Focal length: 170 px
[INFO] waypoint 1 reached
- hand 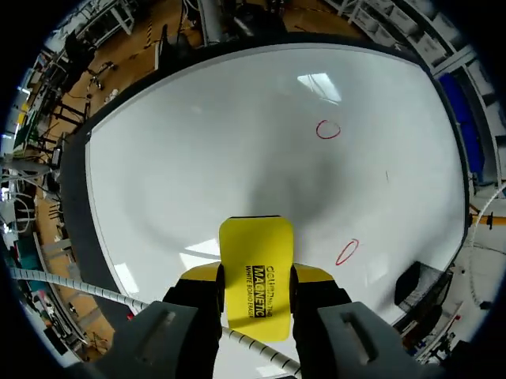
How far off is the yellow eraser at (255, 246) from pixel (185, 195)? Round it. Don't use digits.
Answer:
twelve centimetres
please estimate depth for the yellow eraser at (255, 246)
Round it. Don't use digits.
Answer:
ten centimetres
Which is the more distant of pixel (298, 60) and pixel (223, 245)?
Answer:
pixel (298, 60)
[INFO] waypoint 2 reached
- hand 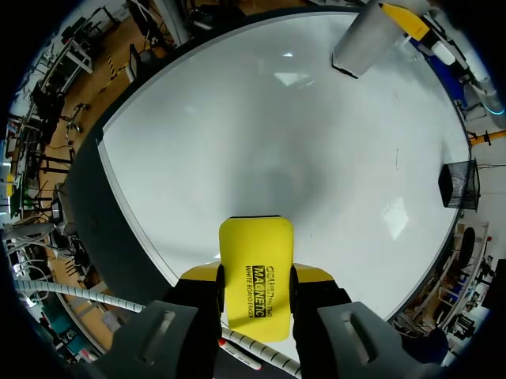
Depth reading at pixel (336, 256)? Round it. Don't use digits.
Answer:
seventeen centimetres
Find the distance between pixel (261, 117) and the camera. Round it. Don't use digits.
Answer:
seventeen centimetres
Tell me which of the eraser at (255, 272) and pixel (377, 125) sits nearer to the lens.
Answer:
the eraser at (255, 272)
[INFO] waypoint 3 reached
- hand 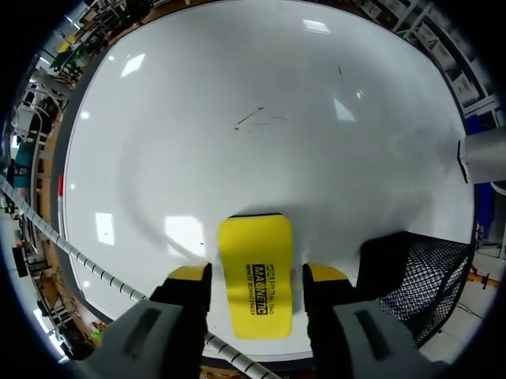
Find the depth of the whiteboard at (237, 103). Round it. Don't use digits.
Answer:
fourteen centimetres
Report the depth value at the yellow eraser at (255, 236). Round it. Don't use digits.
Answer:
eleven centimetres
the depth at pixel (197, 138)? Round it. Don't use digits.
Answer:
fourteen centimetres
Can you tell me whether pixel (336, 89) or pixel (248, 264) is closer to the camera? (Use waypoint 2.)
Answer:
pixel (248, 264)
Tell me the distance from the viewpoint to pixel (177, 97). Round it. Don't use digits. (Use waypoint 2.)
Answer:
seventeen centimetres
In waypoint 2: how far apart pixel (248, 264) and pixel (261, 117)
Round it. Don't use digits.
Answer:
fifteen centimetres
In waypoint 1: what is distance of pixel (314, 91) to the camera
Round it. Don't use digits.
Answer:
eighteen centimetres
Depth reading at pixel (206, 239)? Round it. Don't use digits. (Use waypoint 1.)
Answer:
eighteen centimetres
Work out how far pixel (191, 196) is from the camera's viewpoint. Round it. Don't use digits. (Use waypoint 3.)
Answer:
thirteen centimetres
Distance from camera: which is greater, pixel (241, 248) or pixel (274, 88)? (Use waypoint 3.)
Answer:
pixel (274, 88)
